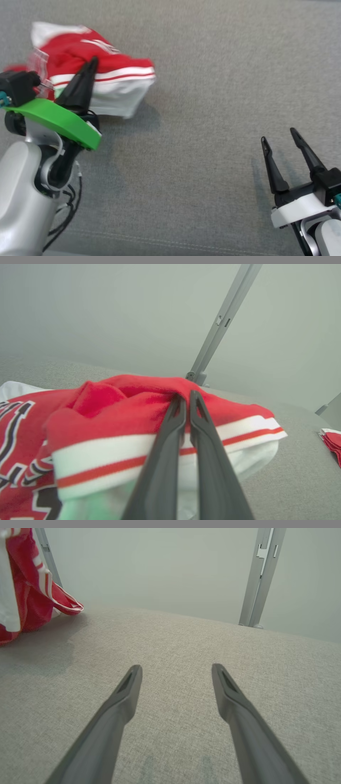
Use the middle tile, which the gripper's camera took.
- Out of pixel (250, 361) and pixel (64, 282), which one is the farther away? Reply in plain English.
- Pixel (250, 361) sits farther back.
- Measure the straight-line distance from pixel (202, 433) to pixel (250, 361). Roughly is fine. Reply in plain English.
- The distance is about 825 mm.
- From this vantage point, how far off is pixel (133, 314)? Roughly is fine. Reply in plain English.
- I'd estimate 590 mm.
